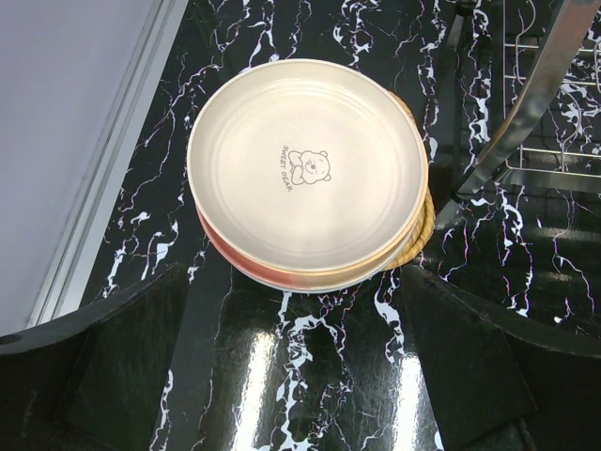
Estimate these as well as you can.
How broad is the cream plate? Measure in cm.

19.7 centimetres

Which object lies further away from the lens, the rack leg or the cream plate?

the cream plate

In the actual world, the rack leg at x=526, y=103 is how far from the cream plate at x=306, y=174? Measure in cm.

17.1 centimetres

